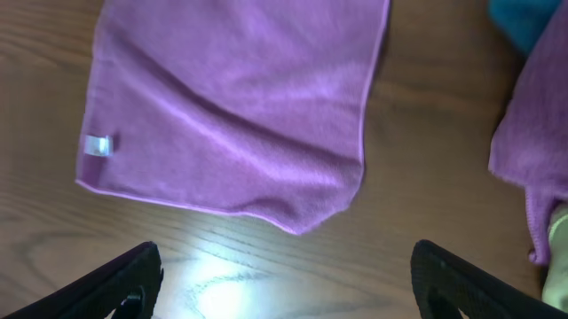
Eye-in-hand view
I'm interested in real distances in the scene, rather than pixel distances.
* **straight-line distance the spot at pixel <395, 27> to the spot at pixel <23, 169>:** 0.438 metres
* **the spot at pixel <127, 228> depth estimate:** 0.309 metres
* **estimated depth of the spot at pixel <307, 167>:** 0.276 metres
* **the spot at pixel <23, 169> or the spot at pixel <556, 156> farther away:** The spot at pixel <23, 169>
